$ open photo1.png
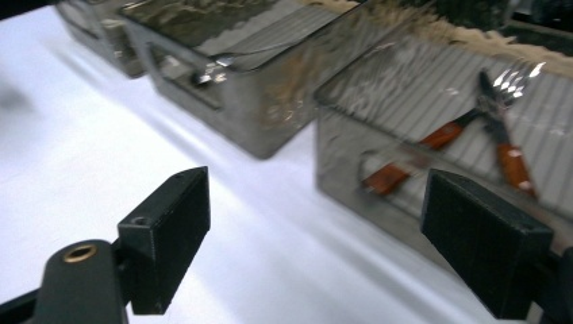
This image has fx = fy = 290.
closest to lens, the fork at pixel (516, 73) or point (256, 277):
point (256, 277)
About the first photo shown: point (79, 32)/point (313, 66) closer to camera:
point (313, 66)
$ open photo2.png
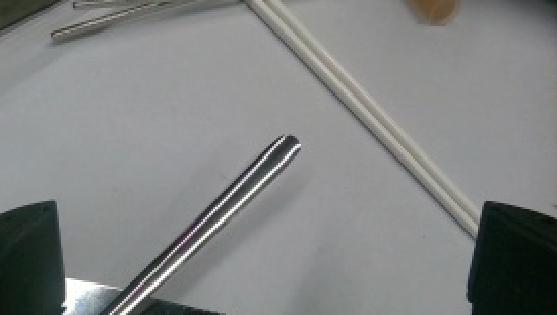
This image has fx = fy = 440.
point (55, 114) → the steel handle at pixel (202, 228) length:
0.081 meters
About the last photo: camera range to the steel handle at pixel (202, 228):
0.154 meters
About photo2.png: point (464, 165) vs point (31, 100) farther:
point (464, 165)
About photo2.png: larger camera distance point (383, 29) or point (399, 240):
point (383, 29)
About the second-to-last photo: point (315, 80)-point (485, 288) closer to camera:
point (485, 288)
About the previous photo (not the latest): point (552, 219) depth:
0.085 meters
